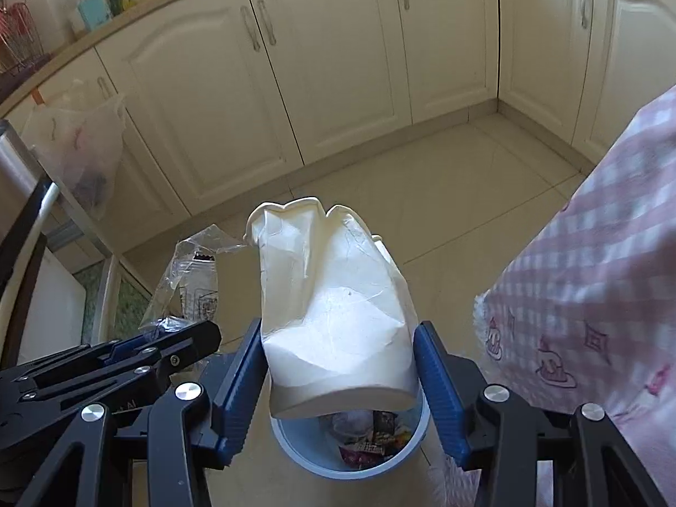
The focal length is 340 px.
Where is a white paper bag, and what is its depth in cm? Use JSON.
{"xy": [339, 320], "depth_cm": 11.3}
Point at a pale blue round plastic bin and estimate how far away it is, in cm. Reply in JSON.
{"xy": [302, 439], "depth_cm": 51.0}
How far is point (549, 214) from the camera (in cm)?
91.6
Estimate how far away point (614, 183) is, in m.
0.15
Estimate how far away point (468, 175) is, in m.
1.09
